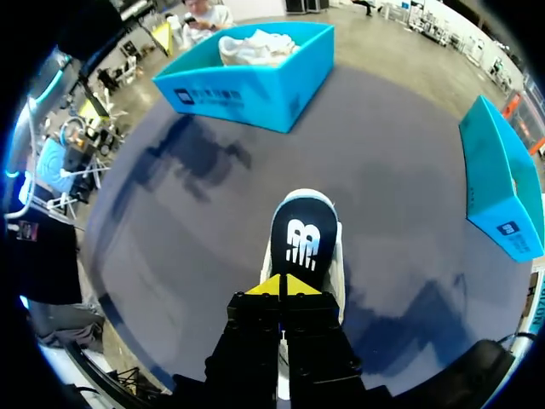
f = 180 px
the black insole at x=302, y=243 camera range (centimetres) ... 15.3
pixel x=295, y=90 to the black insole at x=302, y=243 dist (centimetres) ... 25.2
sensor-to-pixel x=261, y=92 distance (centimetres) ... 23.2
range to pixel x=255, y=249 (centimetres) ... 26.0
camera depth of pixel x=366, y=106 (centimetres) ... 31.7
